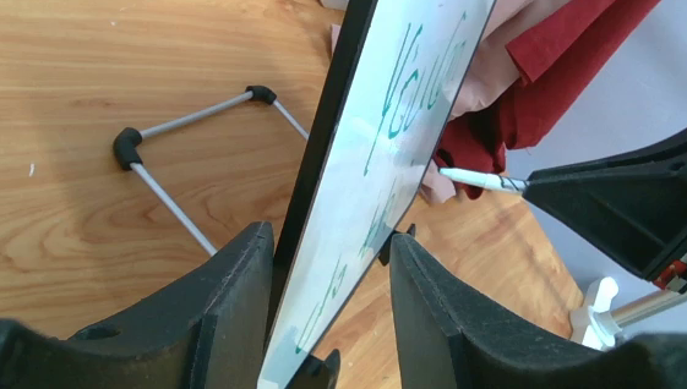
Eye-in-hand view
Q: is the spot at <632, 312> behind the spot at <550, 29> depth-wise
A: yes
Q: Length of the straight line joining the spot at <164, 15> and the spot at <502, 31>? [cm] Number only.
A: 27.8
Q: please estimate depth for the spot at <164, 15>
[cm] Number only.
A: 35.4
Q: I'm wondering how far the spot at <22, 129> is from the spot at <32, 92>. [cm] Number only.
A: 2.4
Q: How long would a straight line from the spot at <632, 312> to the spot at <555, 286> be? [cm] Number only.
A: 9.1
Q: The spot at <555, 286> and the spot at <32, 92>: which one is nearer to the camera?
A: spot at <32, 92>
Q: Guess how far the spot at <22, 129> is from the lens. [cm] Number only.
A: 23.4
